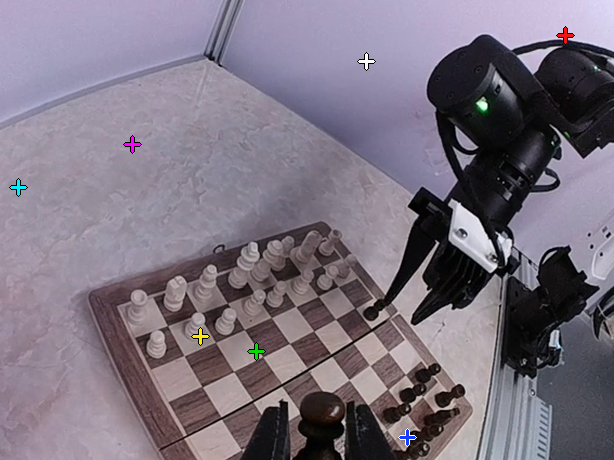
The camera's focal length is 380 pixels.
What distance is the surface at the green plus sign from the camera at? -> 317 mm
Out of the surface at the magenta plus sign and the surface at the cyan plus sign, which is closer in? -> The surface at the cyan plus sign
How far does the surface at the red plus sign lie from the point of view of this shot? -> 471 mm
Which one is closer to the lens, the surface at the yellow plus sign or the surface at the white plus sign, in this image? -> The surface at the yellow plus sign
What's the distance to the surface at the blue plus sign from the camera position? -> 311 mm
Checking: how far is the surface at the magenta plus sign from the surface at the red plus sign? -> 686 mm
